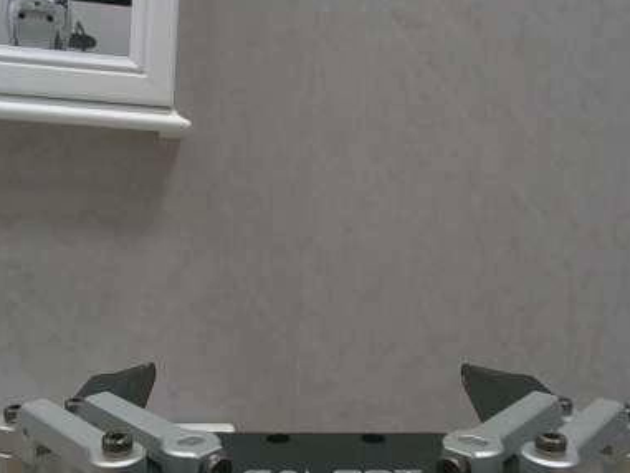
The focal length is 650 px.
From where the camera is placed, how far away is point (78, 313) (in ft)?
2.472

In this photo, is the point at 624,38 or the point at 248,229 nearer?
the point at 248,229

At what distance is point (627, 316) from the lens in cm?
97.6

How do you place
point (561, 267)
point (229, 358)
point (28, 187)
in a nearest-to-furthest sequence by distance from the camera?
1. point (28, 187)
2. point (229, 358)
3. point (561, 267)

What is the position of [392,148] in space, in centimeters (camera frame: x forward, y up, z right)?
(83.1, 11.4, 9.8)

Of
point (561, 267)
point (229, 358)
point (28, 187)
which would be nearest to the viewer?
point (28, 187)

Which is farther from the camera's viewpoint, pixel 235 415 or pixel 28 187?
pixel 235 415

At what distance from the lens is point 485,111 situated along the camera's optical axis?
0.858 m

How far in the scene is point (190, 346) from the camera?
795mm

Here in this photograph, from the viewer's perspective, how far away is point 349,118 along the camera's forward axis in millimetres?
810

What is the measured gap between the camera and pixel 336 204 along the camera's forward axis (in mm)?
821

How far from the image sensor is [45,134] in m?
0.717

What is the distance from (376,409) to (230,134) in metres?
0.418

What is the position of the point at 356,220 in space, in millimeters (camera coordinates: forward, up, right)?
(832, 20, 51)

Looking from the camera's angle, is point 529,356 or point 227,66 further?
point 529,356

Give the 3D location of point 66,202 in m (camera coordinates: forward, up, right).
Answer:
(0.734, 0.040, -0.293)

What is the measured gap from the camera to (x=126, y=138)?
0.743 metres

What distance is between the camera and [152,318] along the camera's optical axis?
77.8 cm

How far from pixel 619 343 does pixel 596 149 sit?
295 mm

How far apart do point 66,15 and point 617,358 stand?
89.0cm

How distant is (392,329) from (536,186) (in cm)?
28.1

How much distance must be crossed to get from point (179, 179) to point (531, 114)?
478 mm

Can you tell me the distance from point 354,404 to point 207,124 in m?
0.418
